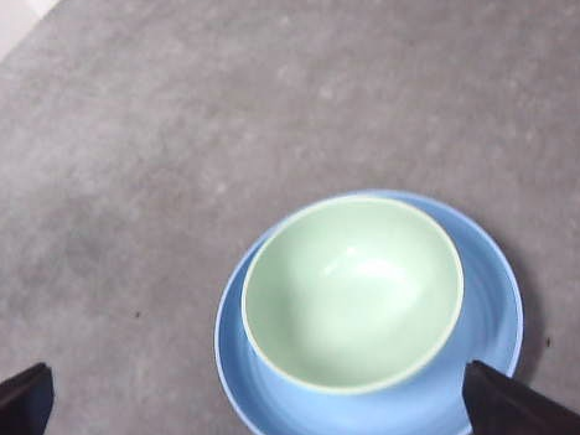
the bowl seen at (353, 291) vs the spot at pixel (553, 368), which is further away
the bowl seen at (353, 291)
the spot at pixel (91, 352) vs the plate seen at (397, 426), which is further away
the spot at pixel (91, 352)
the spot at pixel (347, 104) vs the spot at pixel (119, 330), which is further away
the spot at pixel (347, 104)
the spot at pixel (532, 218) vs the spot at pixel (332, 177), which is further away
the spot at pixel (332, 177)
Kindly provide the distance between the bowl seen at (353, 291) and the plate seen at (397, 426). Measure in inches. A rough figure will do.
4 in
